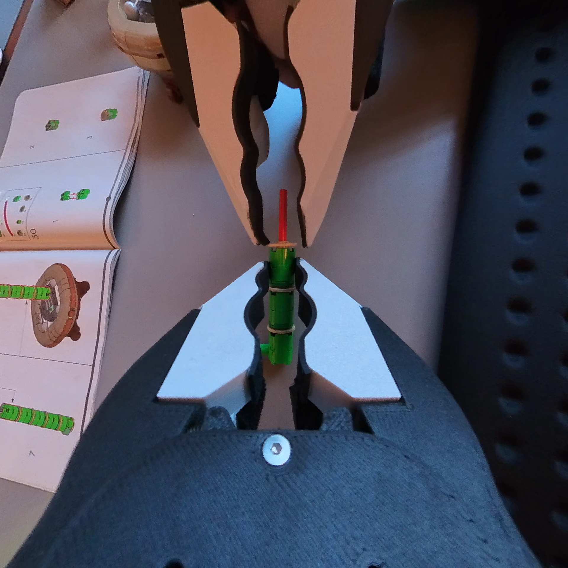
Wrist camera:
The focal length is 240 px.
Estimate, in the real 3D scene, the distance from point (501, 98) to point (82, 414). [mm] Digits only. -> 366
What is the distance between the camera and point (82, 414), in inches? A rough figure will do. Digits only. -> 8
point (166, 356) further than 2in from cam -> Yes
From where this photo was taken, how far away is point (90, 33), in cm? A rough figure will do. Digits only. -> 27
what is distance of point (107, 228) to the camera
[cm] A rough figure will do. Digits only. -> 20
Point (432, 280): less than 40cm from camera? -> Yes
